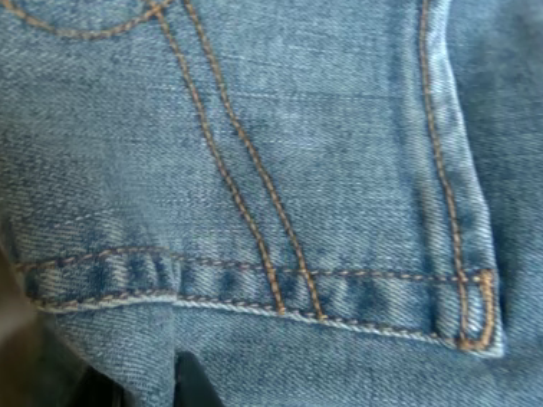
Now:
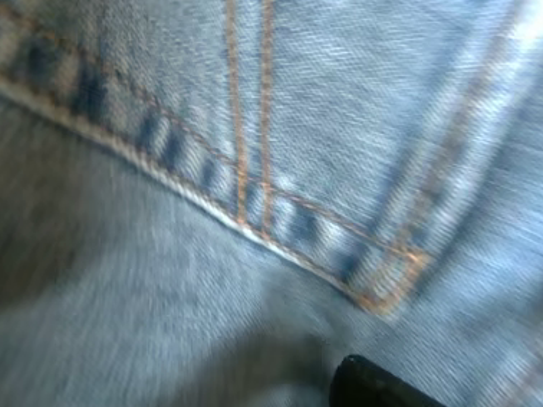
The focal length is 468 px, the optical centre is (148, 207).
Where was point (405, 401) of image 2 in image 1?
on the gripper
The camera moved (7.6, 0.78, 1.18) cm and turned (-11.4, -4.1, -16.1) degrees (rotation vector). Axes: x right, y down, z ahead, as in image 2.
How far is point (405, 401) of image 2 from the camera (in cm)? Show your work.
In image 1: it moves with the camera, so can't triangulate
Estimated depth ≈ 7.2 cm
